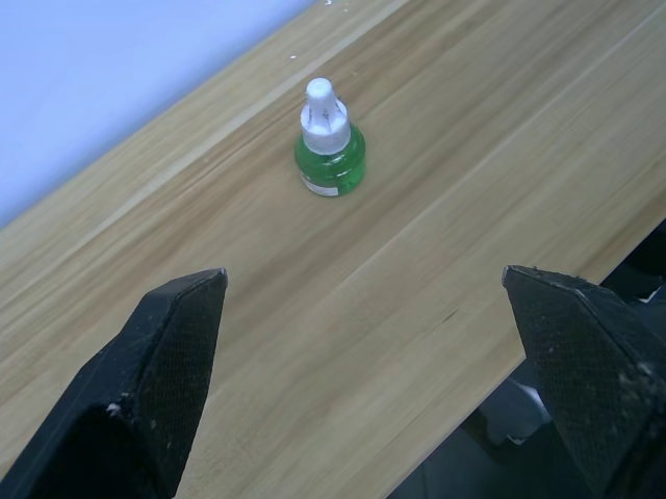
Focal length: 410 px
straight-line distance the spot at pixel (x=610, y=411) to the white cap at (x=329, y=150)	19.2 centimetres
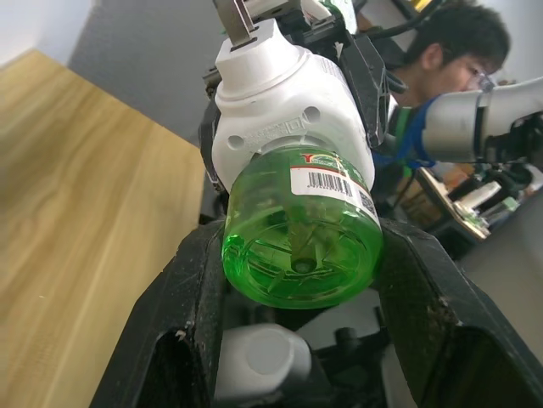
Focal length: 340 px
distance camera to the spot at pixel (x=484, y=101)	28.7 centimetres
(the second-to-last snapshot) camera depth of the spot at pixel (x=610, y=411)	6.4 centimetres
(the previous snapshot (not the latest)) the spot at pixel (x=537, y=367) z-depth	8.6 centimetres
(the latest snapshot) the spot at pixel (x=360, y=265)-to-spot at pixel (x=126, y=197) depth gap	31.8 centimetres
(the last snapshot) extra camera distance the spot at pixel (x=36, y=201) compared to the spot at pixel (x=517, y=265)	8.0 centimetres
